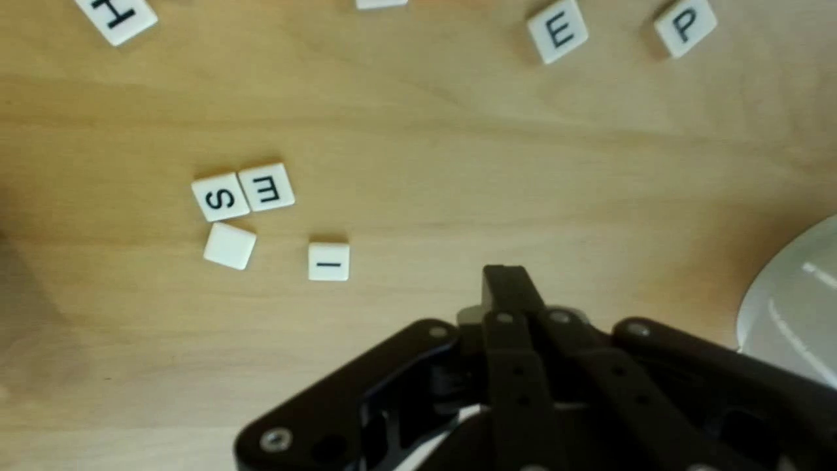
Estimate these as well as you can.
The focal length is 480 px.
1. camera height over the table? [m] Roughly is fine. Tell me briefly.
It's 0.20 metres up.
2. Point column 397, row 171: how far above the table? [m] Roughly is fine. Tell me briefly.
Its height is 0.00 metres.
